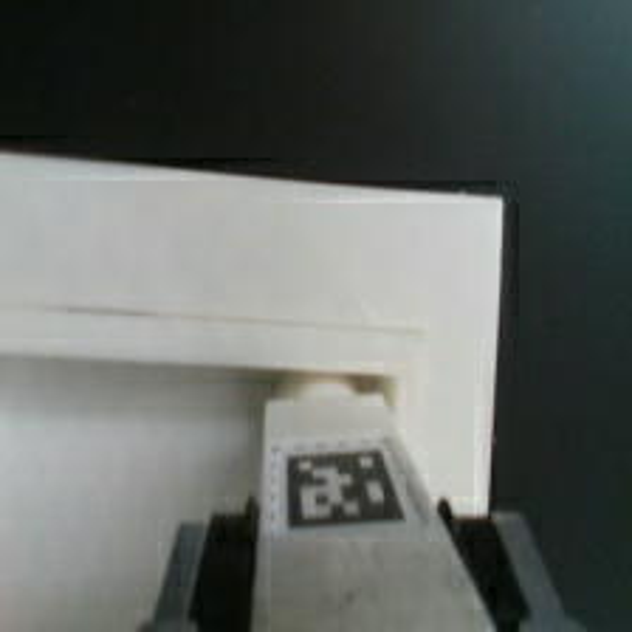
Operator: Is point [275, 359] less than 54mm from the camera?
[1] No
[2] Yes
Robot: [1]
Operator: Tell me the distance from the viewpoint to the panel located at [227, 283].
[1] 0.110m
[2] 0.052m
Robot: [1]
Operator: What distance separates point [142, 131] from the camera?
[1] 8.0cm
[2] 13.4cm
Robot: [2]
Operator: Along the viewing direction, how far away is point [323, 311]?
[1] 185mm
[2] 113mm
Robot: [2]
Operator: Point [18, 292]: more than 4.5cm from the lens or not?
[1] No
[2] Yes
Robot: [2]
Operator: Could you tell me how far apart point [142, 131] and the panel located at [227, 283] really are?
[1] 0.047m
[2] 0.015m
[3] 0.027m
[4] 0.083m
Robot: [1]
